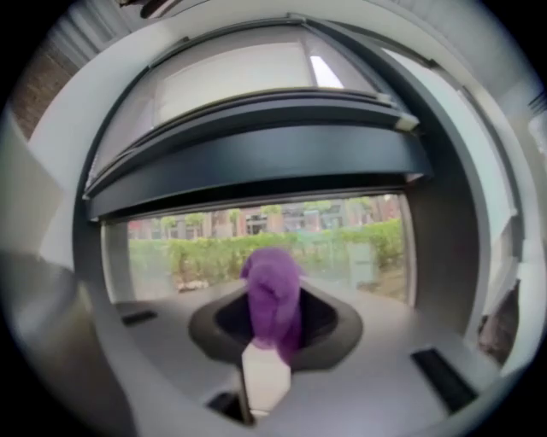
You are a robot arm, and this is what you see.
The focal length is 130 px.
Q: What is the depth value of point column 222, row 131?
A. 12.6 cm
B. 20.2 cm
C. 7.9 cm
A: A
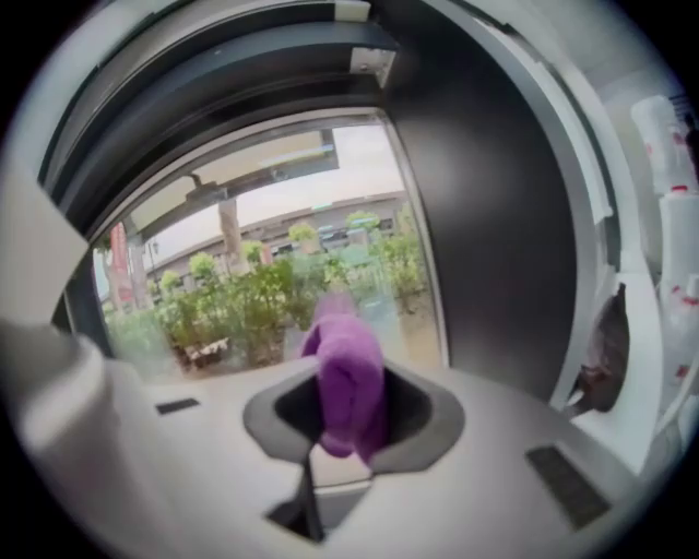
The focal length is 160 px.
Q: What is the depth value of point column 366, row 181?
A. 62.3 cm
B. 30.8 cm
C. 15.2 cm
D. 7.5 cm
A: C
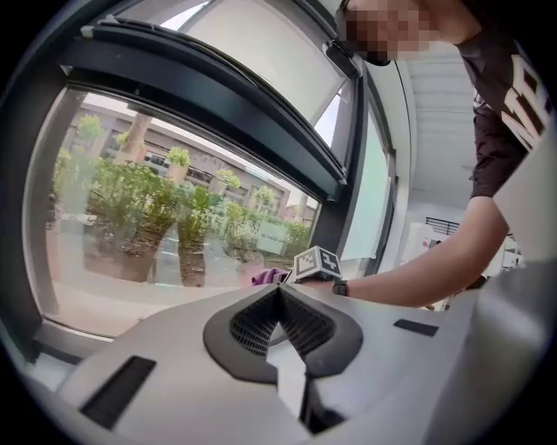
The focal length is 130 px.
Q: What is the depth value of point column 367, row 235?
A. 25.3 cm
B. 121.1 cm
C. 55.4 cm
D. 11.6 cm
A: B
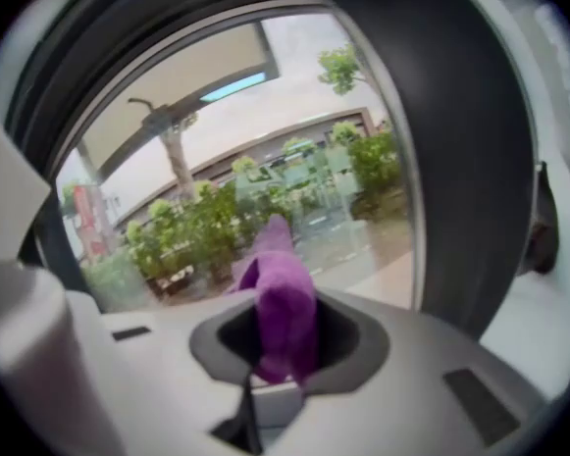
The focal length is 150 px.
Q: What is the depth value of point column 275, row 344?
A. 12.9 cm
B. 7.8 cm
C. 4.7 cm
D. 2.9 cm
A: B
